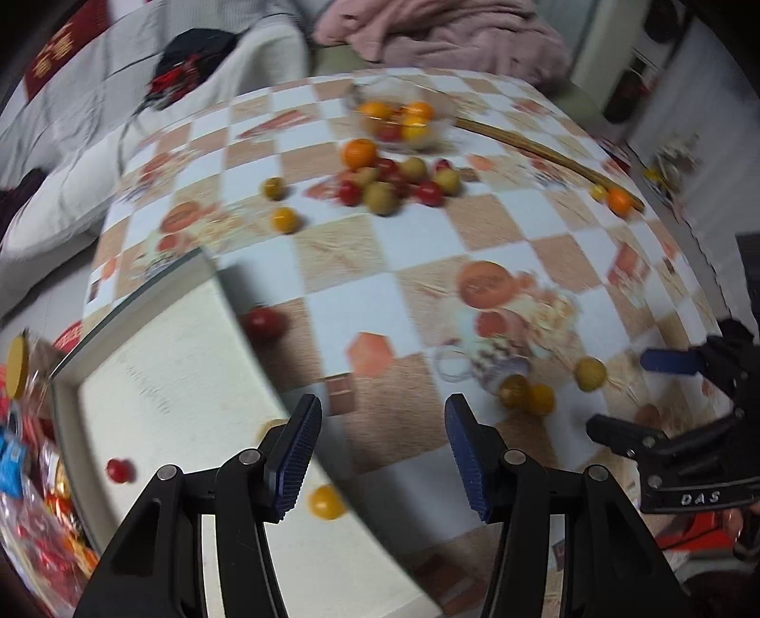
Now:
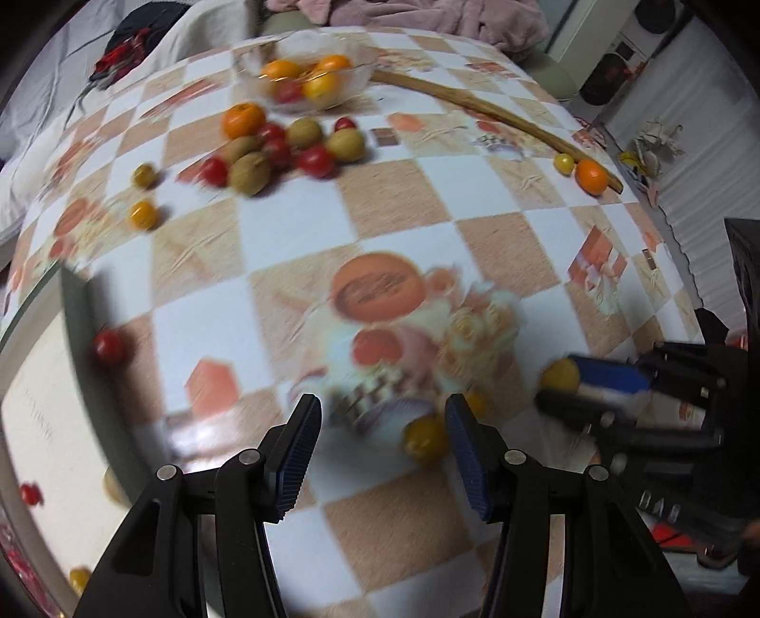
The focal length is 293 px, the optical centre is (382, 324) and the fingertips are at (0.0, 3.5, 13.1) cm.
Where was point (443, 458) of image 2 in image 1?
[534, 405]
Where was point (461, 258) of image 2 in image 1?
[535, 266]
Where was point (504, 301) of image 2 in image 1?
[566, 296]
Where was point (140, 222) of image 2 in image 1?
[283, 225]
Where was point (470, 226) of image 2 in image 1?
[538, 244]
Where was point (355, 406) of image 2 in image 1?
[481, 364]
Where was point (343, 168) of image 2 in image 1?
[446, 199]
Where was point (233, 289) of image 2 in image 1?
[383, 282]
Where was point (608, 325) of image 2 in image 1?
[638, 315]
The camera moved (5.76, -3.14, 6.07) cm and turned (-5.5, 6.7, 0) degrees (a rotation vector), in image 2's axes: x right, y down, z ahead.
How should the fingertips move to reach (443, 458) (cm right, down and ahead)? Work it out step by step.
In image 1: (534, 405)
Lens distortion: noticeable, but triangulation still works here
Without the rotation = (534, 405) rotated by (5.5, -6.7, 0) degrees = (490, 372)
Disparity in y = 372 − 458 = -86 px
Pixels from centre = 372 − 324 = 48 px
Depth = (focal length × move down − pixels from centre × move ahead) / disparity = (293 × (-3.14) − 48 × 6.07) / (-86) = (-920.02 − 291.36) / (-86) = -1211.38 / (-86) = 14.1 cm
Right of the camera ≈ 3.2 cm
Down from the camera ≈ 7.0 cm
From the fingertips = (right, down, depth) − fingertips = (3.2, 7.0, 14.1) − (0.0, 3.5, 13.1) = (3.2, 3.5, 1.0) cm
Between the fingers? no
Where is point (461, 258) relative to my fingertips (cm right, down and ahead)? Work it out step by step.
In image 1: (535, 266)
Lens distortion: too large to triangulate
Estimated depth ≈ 17.4 cm
Right of the camera ≈ 4.9 cm
Down from the camera ≈ -4.1 cm
From the fingertips = (right, down, depth) − fingertips = (4.9, -4.1, 17.4) − (0.0, 3.5, 13.1) = (4.9, -7.6, 4.3) cm
Between the fingers? no
